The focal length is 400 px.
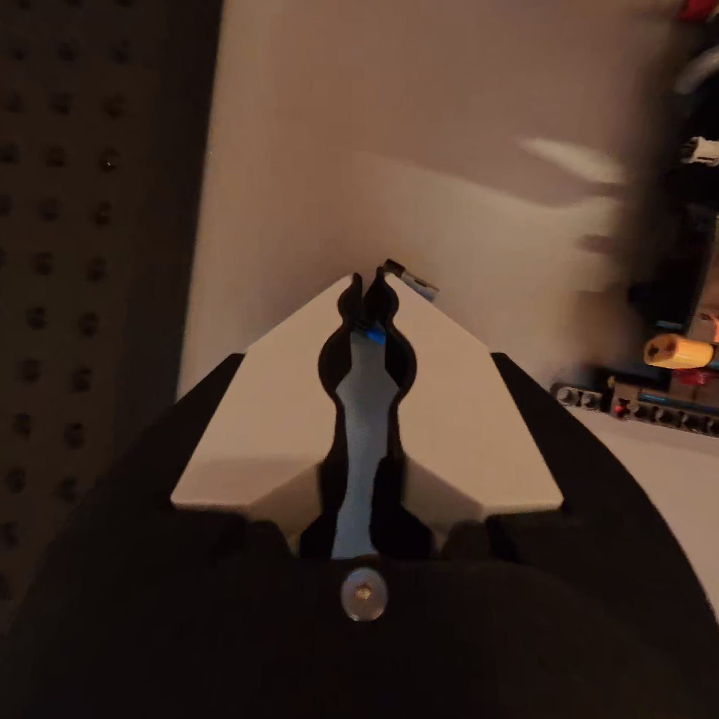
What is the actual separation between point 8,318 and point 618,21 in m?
0.270

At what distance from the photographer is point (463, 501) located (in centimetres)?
6.7

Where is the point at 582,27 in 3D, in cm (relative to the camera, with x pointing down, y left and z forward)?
(-13.1, -8.8, 14.2)

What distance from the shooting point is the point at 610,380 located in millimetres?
139

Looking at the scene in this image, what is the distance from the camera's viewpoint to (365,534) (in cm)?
17.3

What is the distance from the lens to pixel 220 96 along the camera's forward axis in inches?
6.58

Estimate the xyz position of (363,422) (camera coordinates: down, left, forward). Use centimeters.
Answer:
(2.4, -0.2, 17.0)

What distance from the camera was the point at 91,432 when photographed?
0.543ft

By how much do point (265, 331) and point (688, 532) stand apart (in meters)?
0.180

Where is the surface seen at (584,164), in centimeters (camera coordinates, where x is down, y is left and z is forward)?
(-7.7, -8.8, 14.7)

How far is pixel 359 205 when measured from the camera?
162 millimetres

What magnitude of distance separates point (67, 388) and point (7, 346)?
31 millimetres

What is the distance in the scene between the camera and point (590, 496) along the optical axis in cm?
6.7

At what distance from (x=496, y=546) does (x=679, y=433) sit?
0.436 feet

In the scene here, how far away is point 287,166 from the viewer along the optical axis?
0.543 ft

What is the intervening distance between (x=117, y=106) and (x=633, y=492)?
205mm

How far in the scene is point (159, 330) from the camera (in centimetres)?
16.7
